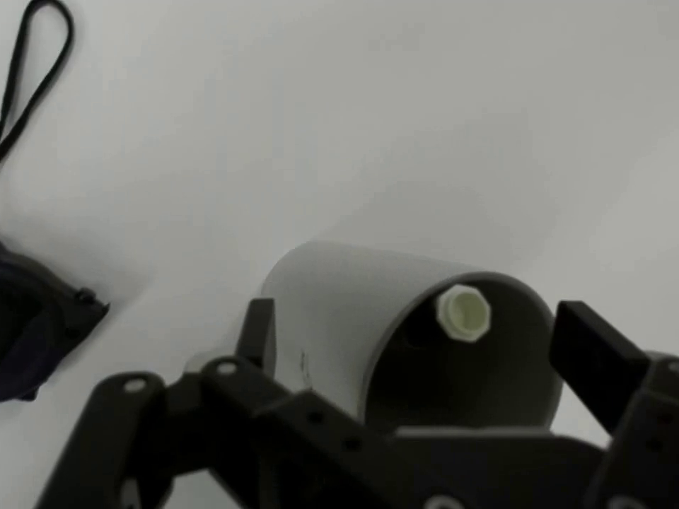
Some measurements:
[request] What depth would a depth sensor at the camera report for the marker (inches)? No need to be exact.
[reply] 6 inches.
